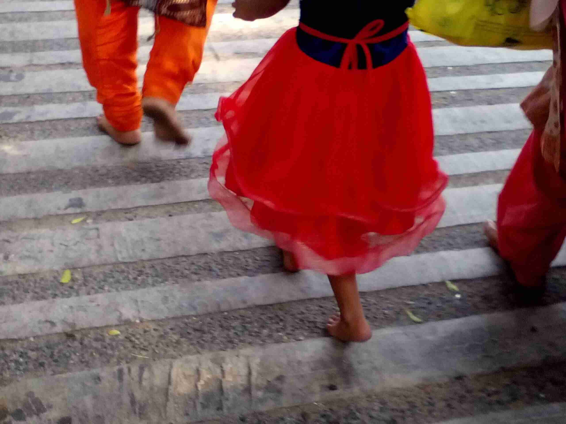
**Question:** Where along the depth axis is the red drawstring tie, counting from the camera? Tell me briefly.
**Answer:** 173 centimeters from the camera.

**Question:** How much distance lies between the red fabric garment at <331, 159> and the red drawstring tie at <358, 40>, point to point? Answer in a sentence.
**Answer:** It comes to 26 centimeters.

**Question:** Let me know whether the red fabric garment at <331, 159> exceeds 100 centimeters in width. Answer yes or no.
**Answer:** No

